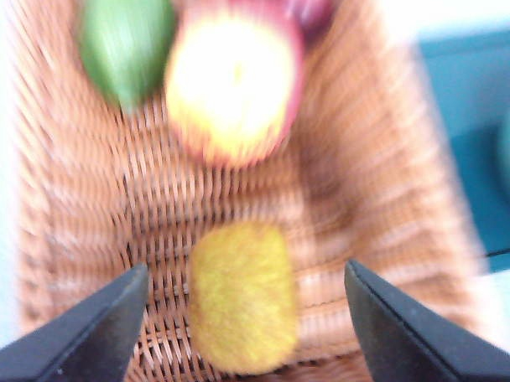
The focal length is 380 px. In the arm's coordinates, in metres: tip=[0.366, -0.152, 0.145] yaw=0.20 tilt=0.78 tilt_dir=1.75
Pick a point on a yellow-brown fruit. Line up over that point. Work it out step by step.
Yellow-brown fruit: at (243, 297)
Where the gripper would land: (248, 296)
Error right in the picture ≈ -0.002 m
Error up in the picture ≈ -0.001 m
Picture right, in the arm's axes = (cos(yaw), sin(yaw)) = (cos(0.20), sin(0.20)) = (0.980, 0.199)
Picture up, in the arm's axes = (-sin(yaw), cos(yaw)) = (-0.199, 0.980)
Move = error right × picture right + error up × picture up = -0.002 × (0.980, 0.199) + (-0.001) × (-0.199, 0.980) = (-0.002, -0.001) m
Target = tip + move = (0.366, -0.152) + (-0.002, -0.001) = (0.364, -0.153) m
Distance to move = √((-0.002)² + (-0.001)²) = 0.002 m
Lined up already (within 0.02 m)? 0.002 < 0.02, so yes
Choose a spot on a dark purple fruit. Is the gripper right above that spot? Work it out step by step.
Dark purple fruit: at (309, 1)
Where the gripper would land: (248, 296)
Error right in the picture ≈ 0.034 m
Error up in the picture ≈ 0.155 m
Picture right, in the arm's axes = (cos(yaw), sin(yaw)) = (cos(0.20), sin(0.20)) = (0.980, 0.199)
Picture up, in the arm's axes = (-sin(yaw), cos(yaw)) = (-0.199, 0.980)
Move = error right × picture right + error up × picture up = 0.034 × (0.980, 0.199) + 0.155 × (-0.199, 0.980) = (0.002, 0.159) m
Target = tip + move = (0.366, -0.152) + (0.002, 0.159) = (0.368, 0.007) m
Distance to move = √(0.002² + 0.159²) = 0.159 m
Lined up (within 0.02 m)? 0.159 ≥ 0.02, so no
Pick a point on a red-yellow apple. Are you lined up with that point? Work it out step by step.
Red-yellow apple: at (234, 89)
Where the gripper would land: (248, 296)
Error right in the picture ≈ -0.006 m
Error up in the picture ≈ 0.094 m
Picture right, in the arm's axes = (cos(yaw), sin(yaw)) = (cos(0.20), sin(0.20)) = (0.980, 0.199)
Picture up, in the arm's axes = (-sin(yaw), cos(yaw)) = (-0.199, 0.980)
Move = error right × picture right + error up × picture up = -0.006 × (0.980, 0.199) + 0.094 × (-0.199, 0.980) = (-0.025, 0.091) m
Target = tip + move = (0.366, -0.152) + (-0.025, 0.091) = (0.341, -0.061) m
Distance to move = √((-0.025)² + 0.091²) = 0.094 m
Lined up (within 0.02 m)? 0.094 ≥ 0.02, so no
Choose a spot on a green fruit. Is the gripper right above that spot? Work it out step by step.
Green fruit: at (126, 39)
Where the gripper would land: (248, 296)
Error right in the picture ≈ -0.066 m
Error up in the picture ≈ 0.133 m
Picture right, in the arm's axes = (cos(yaw), sin(yaw)) = (cos(0.20), sin(0.20)) = (0.980, 0.199)
Picture up, in the arm's axes = (-sin(yaw), cos(yaw)) = (-0.199, 0.980)
Move = error right × picture right + error up × picture up = -0.066 × (0.980, 0.199) + 0.133 × (-0.199, 0.980) = (-0.091, 0.117) m
Target = tip + move = (0.366, -0.152) + (-0.091, 0.117) = (0.275, -0.035) m
Distance to move = √((-0.091)² + 0.117²) = 0.148 m
Lined up (within 0.02 m)? 0.148 ≥ 0.02, so no
